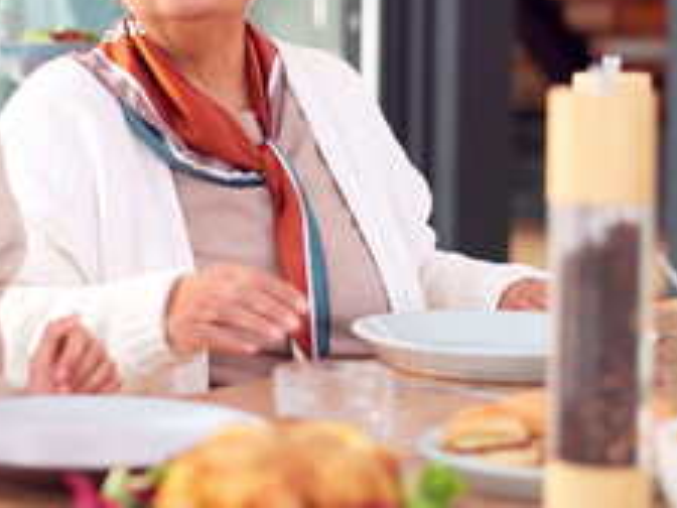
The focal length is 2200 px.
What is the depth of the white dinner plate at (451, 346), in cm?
180.5
